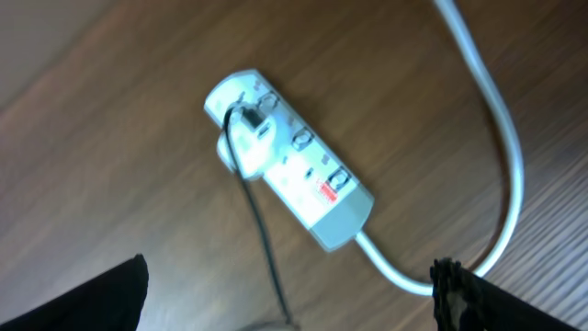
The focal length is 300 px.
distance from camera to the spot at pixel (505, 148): 288 millimetres
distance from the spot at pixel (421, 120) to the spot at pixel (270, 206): 180 millimetres
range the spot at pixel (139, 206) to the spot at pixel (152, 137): 82 millimetres
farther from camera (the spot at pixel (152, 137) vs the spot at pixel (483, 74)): the spot at pixel (152, 137)
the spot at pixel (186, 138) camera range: 345 millimetres
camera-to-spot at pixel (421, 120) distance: 307 millimetres
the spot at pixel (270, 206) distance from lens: 317 millimetres
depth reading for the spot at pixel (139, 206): 341 millimetres
